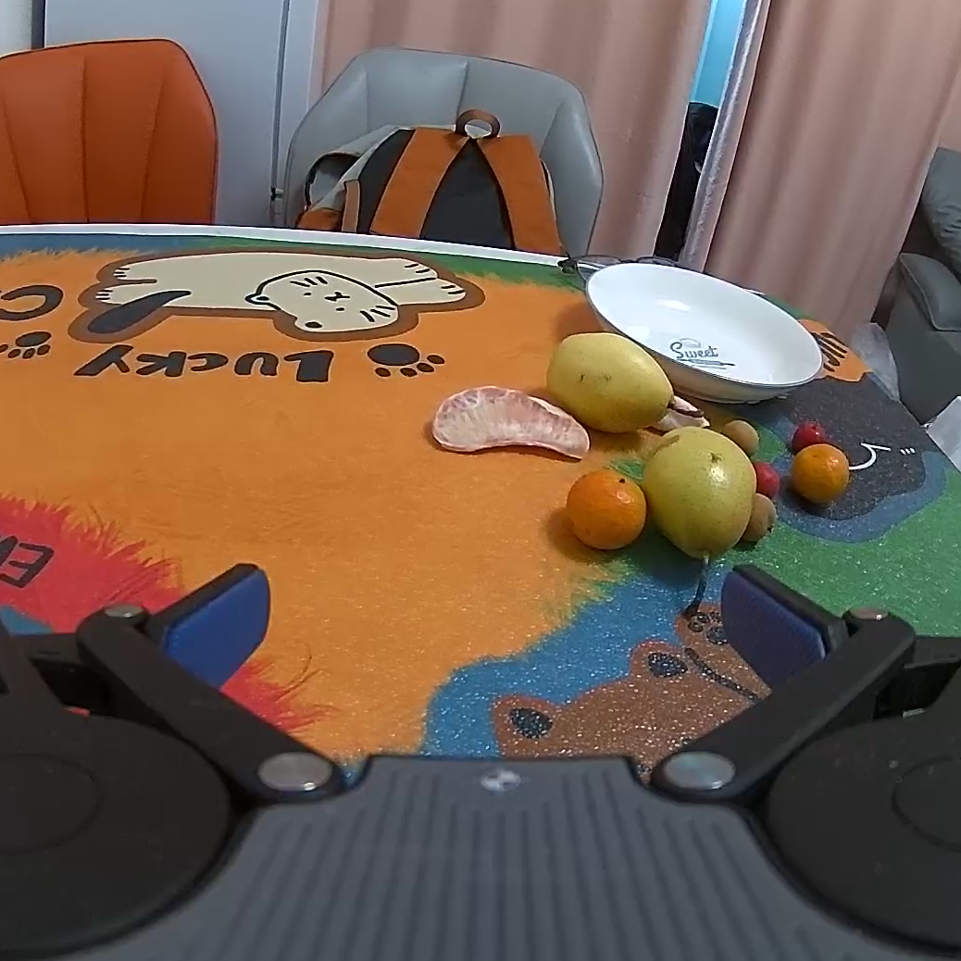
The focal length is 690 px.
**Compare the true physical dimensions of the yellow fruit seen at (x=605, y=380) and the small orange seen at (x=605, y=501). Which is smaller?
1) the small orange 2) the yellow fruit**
1)

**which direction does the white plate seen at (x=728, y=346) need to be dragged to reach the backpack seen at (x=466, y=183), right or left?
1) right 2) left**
2)

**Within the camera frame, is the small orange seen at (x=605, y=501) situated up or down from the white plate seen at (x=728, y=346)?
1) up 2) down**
2)

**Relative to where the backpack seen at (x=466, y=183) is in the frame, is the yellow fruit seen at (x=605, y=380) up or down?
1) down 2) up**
1)

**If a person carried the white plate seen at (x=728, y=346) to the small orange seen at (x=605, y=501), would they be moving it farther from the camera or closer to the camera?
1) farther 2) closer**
2)

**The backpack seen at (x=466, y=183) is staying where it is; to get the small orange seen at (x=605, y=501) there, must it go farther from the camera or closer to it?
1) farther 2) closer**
1)

